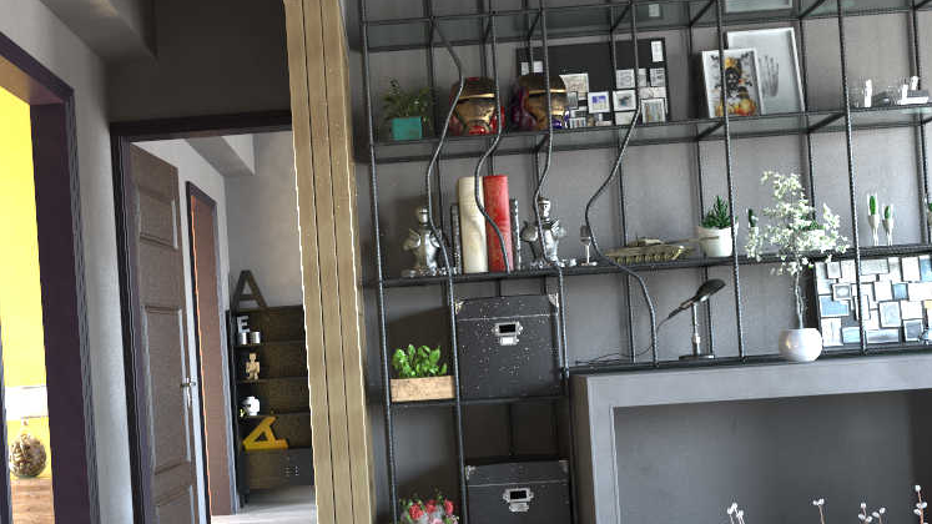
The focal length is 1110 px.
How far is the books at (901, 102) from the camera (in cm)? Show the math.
Edge pixels: (884, 103), (928, 101)
True size ≈ 22.0 cm
Size in the image = √((928 - 884)² + (103 - 101)²) = 44 px
Depth = focal length · true size / size in the image = 1110 · 22.0 / 44 = 555.0 cm
